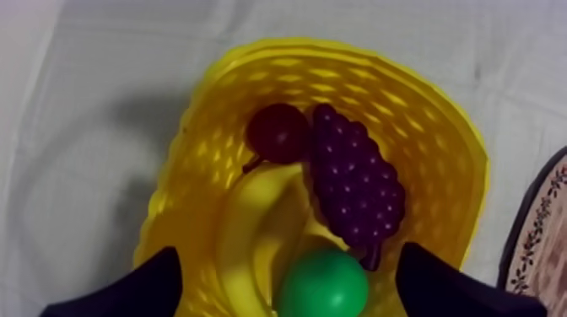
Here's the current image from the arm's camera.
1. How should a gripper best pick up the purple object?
It should close gently around the middle of the bunch and lift it straight upwards.
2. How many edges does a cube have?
A cube has twelve edges.
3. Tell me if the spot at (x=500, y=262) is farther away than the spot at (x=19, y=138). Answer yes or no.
No
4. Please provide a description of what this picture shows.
The picture shows a yellow basket on a white cloth, holding what appear to be toy fruits, including a purple bunch of grapes, a yellow banana, a round green item and a round red item, with part of a patterned object at the right edge.
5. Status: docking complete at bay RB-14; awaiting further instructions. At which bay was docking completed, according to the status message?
Docking was completed at bay RB-14.
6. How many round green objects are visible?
There is one round green object visible.
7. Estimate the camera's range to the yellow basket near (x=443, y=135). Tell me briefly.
21.0 centimetres or so.
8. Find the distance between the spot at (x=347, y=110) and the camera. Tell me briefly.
Approximately 26.4 centimetres.
